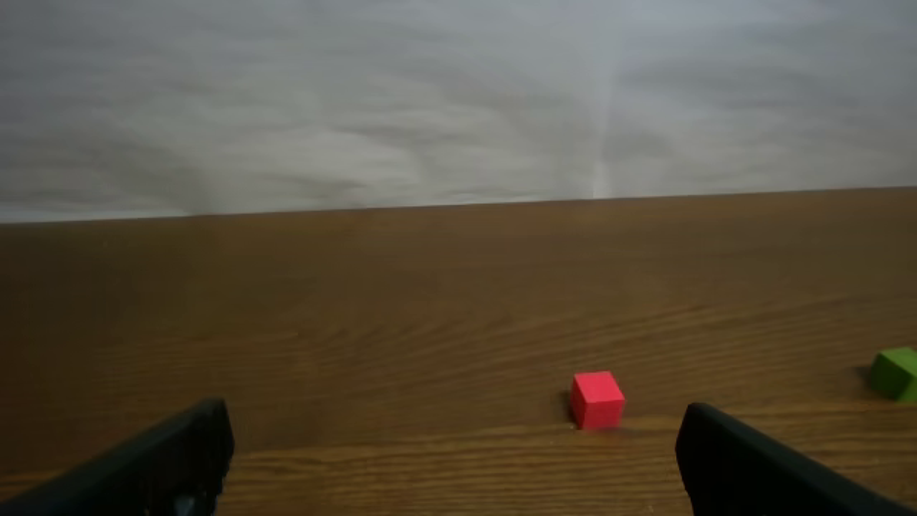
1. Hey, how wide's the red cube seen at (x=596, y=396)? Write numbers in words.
three centimetres
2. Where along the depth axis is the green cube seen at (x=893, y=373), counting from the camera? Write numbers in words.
thirty-three centimetres
